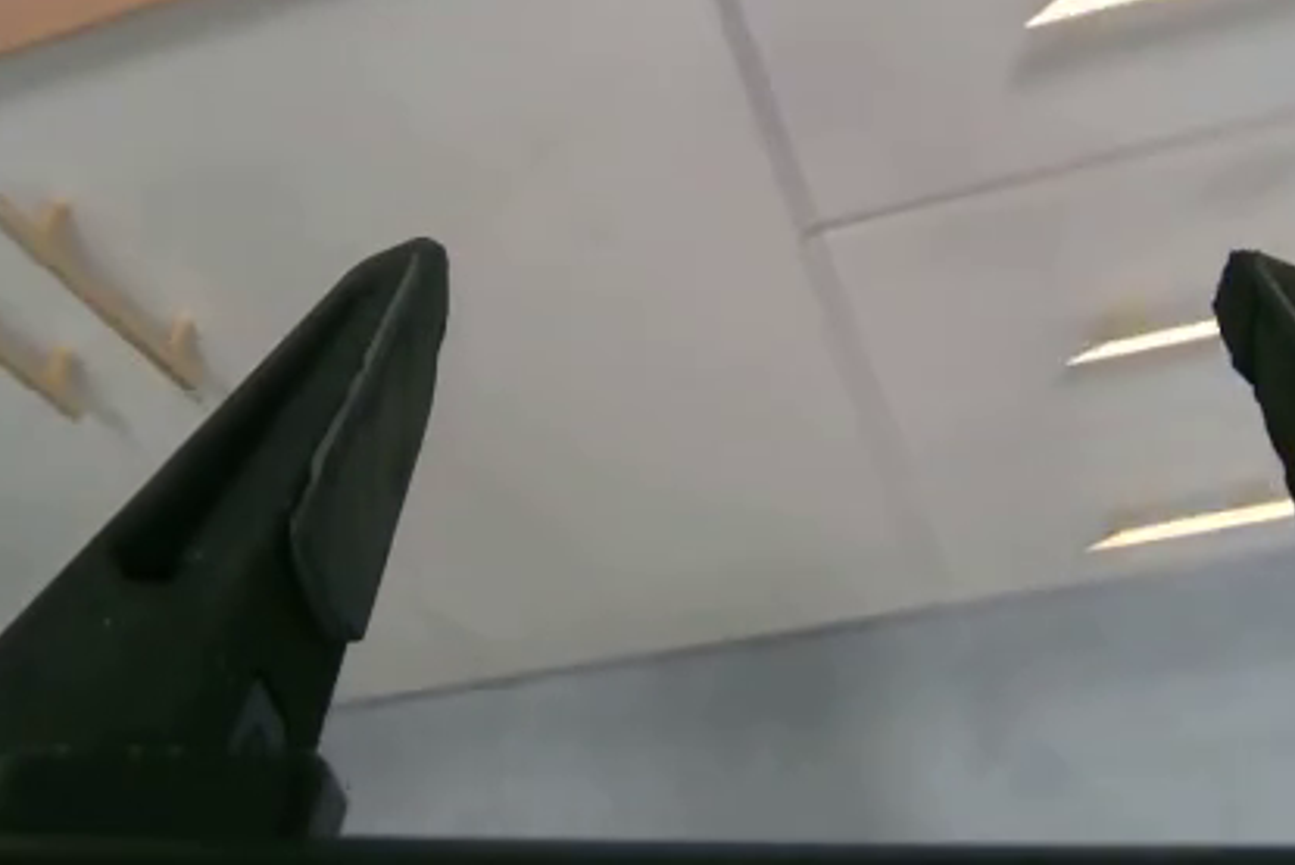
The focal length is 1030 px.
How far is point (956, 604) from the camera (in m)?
0.749
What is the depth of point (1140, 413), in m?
0.604
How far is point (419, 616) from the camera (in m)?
0.757
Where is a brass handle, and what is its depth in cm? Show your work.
Position in the image: (163, 338)
Edge pixels: (36, 218), (203, 373)
Size in pixels = √((203 − 36)² + (373 − 218)²) = 228 px
Physical size ≈ 11.5 cm
Distance from the camera = focal length × physical size / size in pixels = 1030 × 11.5 / 228 = 52.0 cm
